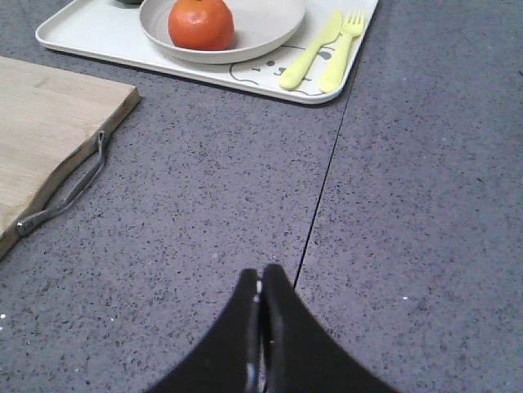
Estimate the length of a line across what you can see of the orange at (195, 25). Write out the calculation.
Real size: about 6.9 cm
Edges: (168, 25), (233, 25)
Size in the image = 233 - 168 = 65 px
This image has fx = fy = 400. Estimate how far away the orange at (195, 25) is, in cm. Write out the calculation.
Distance = focal length * real size / size in the image = 400 * 6.9 / 65 = 42.5 cm
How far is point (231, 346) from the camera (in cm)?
7.5
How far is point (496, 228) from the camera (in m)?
0.311
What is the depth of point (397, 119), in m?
0.395
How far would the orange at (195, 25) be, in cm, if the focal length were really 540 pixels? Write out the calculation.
Distance = focal length * real size / size in the image = 540 * 6.9 / 65 = 57.3 cm
